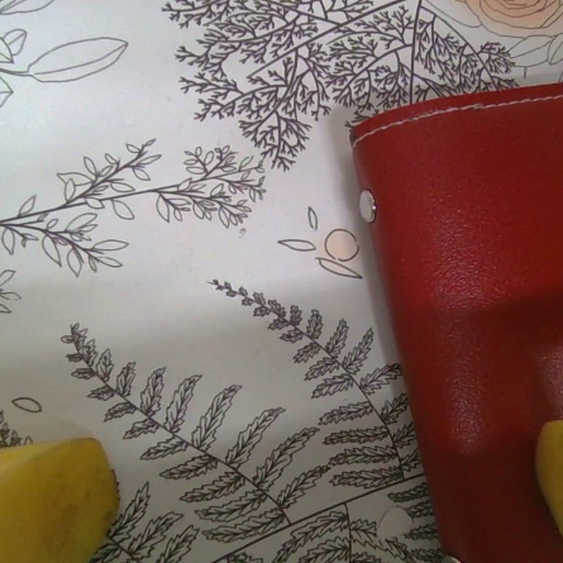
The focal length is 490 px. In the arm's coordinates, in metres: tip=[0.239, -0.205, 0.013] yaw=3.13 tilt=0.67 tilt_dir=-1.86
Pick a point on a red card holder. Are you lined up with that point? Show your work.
Red card holder: at (520, 247)
Spot straight below the gripper: (324, 435)
Gap right in the picture ~ 0.035 m
Gap up in the picture ~ 0.036 m
Picture right, in the arm's axes = (cos(yaw), sin(yaw)) = (cos(3.13), sin(3.13)) = (-1.000, 0.012)
Picture up, in the arm's axes = (-sin(yaw), cos(yaw)) = (-0.012, -1.000)
Move = gap right * picture right + gap up * picture up = 0.035 * (-1.000, 0.012) + 0.036 * (-0.012, -1.000) = (-0.035, -0.036) m
Goal = tip + move = (0.239, -0.205) + (-0.035, -0.036) = (0.204, -0.241) m
Distance to move = sqrt((-0.035)**2 + (-0.036)**2) = 0.050 m
Lined up (within 0.02 m)? 0.050 >= 0.02, so no
